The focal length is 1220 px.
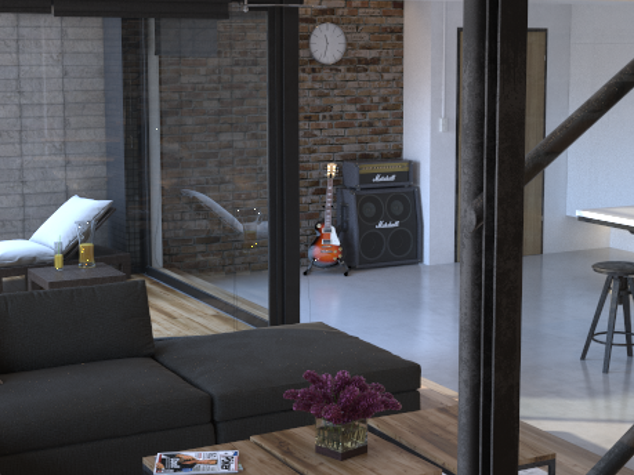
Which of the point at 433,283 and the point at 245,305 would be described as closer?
the point at 245,305

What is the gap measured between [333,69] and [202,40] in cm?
379

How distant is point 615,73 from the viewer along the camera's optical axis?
3.47ft

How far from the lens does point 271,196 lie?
7331 millimetres

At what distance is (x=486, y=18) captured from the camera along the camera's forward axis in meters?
1.00

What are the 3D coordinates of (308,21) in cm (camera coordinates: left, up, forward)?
(7, 189, 1064)

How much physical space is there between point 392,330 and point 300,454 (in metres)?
4.27

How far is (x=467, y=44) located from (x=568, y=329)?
26cm

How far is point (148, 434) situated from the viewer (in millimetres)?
4983

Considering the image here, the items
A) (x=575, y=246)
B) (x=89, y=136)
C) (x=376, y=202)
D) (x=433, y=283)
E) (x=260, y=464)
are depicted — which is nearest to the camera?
(x=575, y=246)

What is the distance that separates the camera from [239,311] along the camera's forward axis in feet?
24.3

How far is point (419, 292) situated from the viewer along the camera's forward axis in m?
9.84

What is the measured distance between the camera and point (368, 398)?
418 cm

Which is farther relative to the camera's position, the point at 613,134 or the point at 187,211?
the point at 187,211

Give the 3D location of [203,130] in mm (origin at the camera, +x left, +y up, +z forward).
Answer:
(663, 630, 7215)

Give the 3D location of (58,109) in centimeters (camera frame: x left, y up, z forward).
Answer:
(147, 73, 705)

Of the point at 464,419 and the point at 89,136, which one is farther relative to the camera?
the point at 89,136

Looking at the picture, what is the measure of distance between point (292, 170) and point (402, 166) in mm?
3733

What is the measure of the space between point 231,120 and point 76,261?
4.00ft

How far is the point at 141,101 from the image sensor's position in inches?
281

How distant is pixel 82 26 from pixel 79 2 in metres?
0.46

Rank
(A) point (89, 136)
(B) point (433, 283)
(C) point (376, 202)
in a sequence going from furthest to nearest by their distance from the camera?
(C) point (376, 202) > (B) point (433, 283) > (A) point (89, 136)

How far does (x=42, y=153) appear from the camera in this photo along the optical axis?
707 centimetres
